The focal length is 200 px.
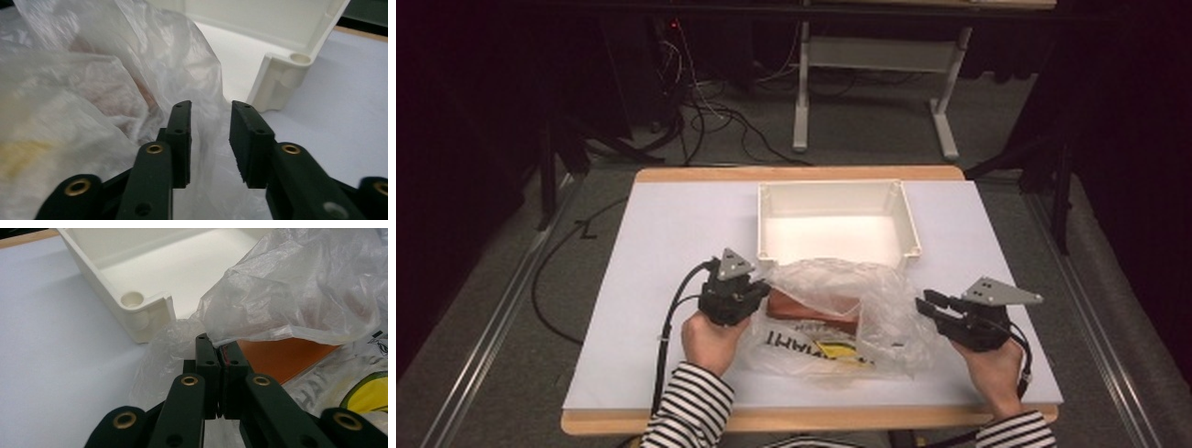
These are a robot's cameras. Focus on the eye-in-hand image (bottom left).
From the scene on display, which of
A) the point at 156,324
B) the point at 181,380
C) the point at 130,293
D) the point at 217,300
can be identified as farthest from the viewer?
the point at 156,324

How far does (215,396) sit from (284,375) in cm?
9.6

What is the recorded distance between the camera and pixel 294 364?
0.161 meters

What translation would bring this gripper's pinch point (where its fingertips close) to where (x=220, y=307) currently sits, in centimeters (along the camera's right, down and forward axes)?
(0.6, -2.6, 0.4)

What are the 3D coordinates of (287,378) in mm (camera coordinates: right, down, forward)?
(73, 31, 153)

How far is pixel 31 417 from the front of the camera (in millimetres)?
163

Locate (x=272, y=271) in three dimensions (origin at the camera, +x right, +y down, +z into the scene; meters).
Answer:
(0.049, -0.042, 0.123)

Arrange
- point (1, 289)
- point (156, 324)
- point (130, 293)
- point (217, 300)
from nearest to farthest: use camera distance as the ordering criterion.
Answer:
point (217, 300) → point (130, 293) → point (156, 324) → point (1, 289)

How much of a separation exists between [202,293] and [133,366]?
0.132 meters

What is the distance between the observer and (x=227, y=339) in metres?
0.104

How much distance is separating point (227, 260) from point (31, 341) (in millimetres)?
276

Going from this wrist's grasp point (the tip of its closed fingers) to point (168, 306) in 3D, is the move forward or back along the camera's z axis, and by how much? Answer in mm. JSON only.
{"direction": "forward", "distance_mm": 35}

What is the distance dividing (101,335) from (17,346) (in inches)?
3.12

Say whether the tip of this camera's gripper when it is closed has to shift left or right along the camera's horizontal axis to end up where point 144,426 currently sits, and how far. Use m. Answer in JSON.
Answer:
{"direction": "left", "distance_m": 0.024}

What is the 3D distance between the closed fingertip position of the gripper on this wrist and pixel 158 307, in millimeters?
58

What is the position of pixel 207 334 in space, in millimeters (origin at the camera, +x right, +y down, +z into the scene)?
(8, -3, 115)

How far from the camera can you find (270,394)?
0.065m

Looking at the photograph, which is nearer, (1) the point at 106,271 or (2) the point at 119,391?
(2) the point at 119,391

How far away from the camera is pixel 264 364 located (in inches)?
6.15

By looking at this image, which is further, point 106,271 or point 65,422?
point 106,271

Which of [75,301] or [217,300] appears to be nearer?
[217,300]

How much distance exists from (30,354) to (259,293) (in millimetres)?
218

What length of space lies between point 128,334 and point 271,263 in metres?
0.157

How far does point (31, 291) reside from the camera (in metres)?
0.239

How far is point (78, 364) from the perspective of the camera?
0.631 feet

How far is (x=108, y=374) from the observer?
190mm

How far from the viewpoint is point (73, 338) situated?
0.682 ft
